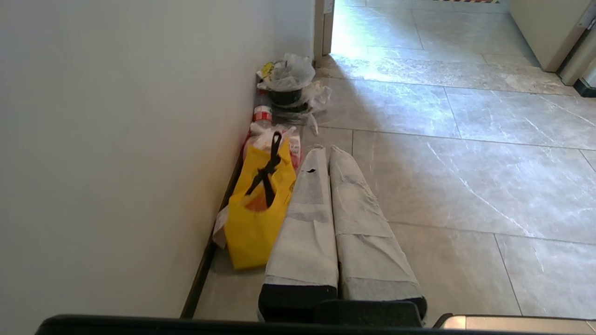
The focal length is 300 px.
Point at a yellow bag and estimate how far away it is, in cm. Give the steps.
Location: (267, 175)
Opposite edges: (236, 269), (281, 136)
Size in the image = √((281 − 236)² + (269 − 136)²) = 140 px
Actual size ≈ 35.7 cm
Depth = focal length × actual size ÷ size in the image = 300 × 35.7 ÷ 140 = 76.5 cm
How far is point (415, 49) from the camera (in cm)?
167.6
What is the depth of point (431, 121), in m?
1.23
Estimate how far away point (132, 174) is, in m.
0.47
